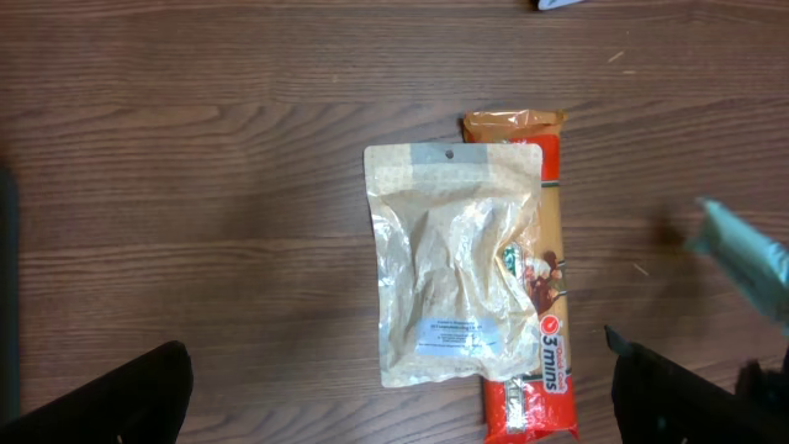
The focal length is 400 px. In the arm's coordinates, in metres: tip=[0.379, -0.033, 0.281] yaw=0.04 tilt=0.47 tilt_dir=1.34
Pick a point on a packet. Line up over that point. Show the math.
Packet: at (453, 193)
Where the gripper would land: (354, 255)
Offset right in the picture ≈ 0.089 m
Offset up in the picture ≈ 0.060 m
Picture right, in the arm's axes = (cos(yaw), sin(yaw)) = (cos(0.04), sin(0.04)) = (0.999, 0.040)
Picture up, in the arm's axes = (-sin(yaw), cos(yaw)) = (-0.040, 0.999)
Move = offset right * picture right + offset up * picture up = 0.089 * (0.999, 0.040) + 0.060 * (-0.040, 0.999) = (0.087, 0.064) m
New position = tip + move = (0.379, -0.033) + (0.087, 0.064) = (0.466, 0.031) m
Length of the move = sqrt(0.087^2 + 0.064^2) = 0.108 m
Lined up to begin with (within 0.02 m)? 0.108 >= 0.02, so no
